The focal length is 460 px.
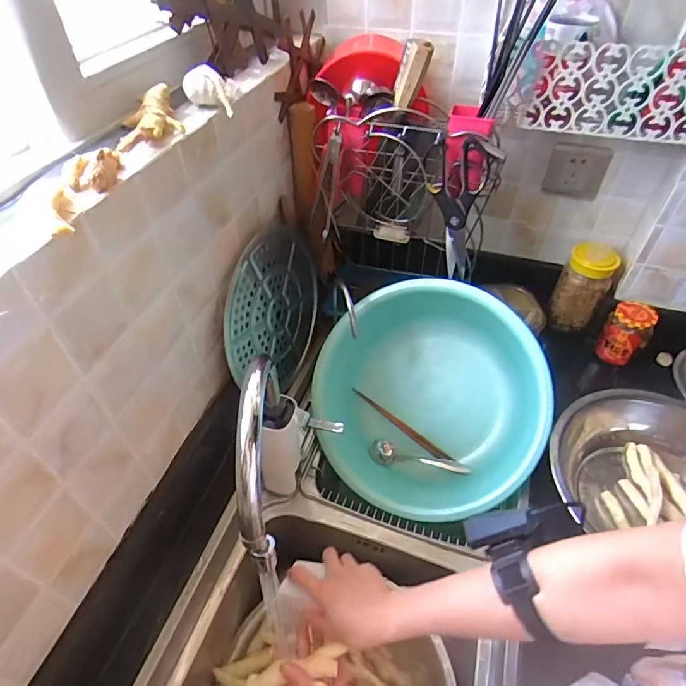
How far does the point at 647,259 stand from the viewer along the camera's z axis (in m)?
0.786

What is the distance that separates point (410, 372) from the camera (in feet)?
2.830

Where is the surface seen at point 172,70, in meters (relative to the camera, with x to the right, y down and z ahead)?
(-0.198, -0.318, 0.538)

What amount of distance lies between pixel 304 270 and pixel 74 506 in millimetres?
502

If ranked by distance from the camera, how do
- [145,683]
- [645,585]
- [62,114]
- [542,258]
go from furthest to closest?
[542,258], [145,683], [62,114], [645,585]

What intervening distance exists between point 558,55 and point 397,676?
0.901 m

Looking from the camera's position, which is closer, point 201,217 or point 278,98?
point 201,217

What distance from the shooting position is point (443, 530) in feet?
2.302

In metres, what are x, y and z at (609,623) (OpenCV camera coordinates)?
(0.214, 0.226, 0.371)

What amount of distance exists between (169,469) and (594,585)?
1.678 feet

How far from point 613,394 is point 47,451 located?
2.480 feet

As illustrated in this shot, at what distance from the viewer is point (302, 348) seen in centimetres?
84.4

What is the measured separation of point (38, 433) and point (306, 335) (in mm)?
500

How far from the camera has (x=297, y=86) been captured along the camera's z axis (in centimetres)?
71.7

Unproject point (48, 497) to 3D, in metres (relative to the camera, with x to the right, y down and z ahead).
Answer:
(-0.268, 0.141, 0.421)

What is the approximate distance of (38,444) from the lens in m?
0.396

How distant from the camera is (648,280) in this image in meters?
0.809

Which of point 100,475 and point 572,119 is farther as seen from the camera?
point 572,119

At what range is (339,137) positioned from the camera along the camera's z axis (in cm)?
69.1

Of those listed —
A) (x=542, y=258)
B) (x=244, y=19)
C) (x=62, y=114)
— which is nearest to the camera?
(x=62, y=114)

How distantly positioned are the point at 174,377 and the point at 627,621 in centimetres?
51.9

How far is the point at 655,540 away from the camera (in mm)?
369

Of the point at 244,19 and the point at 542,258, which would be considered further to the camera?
the point at 542,258
